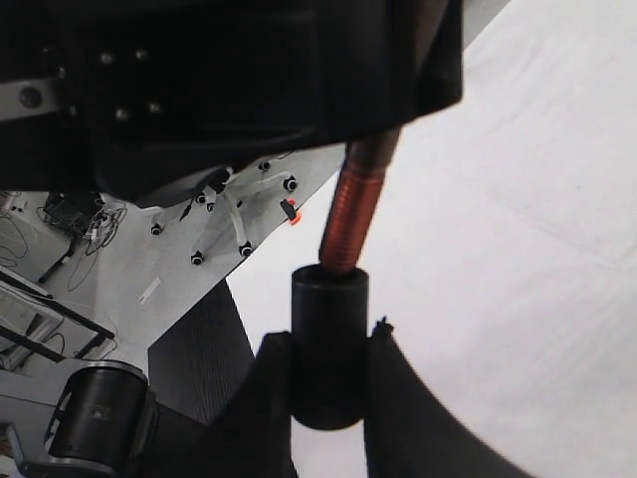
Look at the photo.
Input: Range to the black sleeve at (328, 330)?
(a) 5.2 centimetres
(b) 1.2 centimetres
(c) 10.5 centimetres
(d) 2.5 centimetres
Output: c
Input: how much further back is the point at (203, 399) compared to the point at (539, 400)
(a) 23.3 centimetres
(b) 40.7 centimetres
(c) 71.3 centimetres
(d) 13.3 centimetres
Output: a
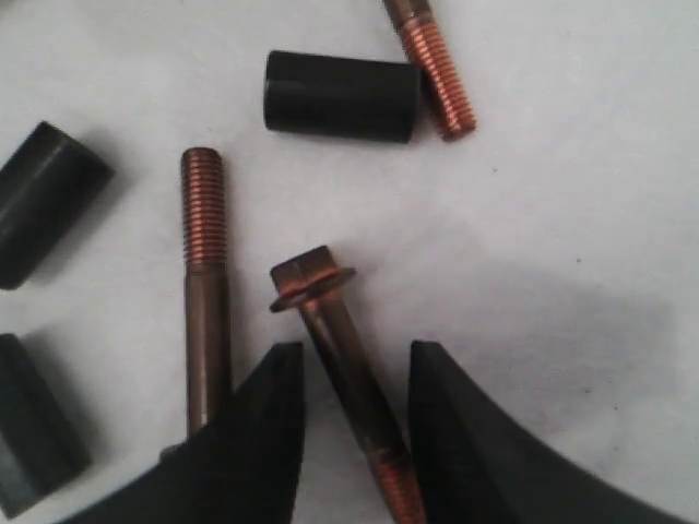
Input: Range to the copper bolt at (328, 328)?
(a) 23.9 centimetres
(b) 11.5 centimetres
Output: b
Input: how much further back is the point at (167, 151) compared to the point at (548, 488)
(a) 2.1 centimetres
(b) 1.2 centimetres
(c) 3.7 centimetres
(d) 6.6 centimetres
Output: d
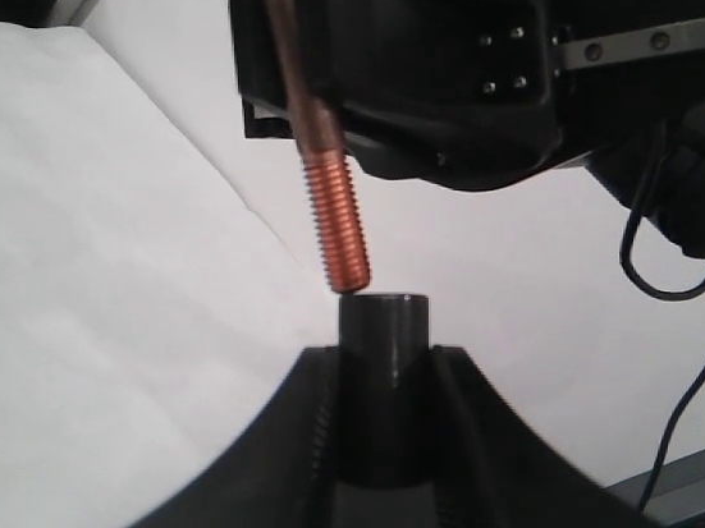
Input: Range to the bolt at (320, 137)?
(a) 6.5 centimetres
(b) 11.9 centimetres
Output: b
Input: how much further back is the point at (224, 298) compared to the black sleeve at (383, 373)
(a) 120.2 centimetres
(b) 55.0 centimetres
Output: b
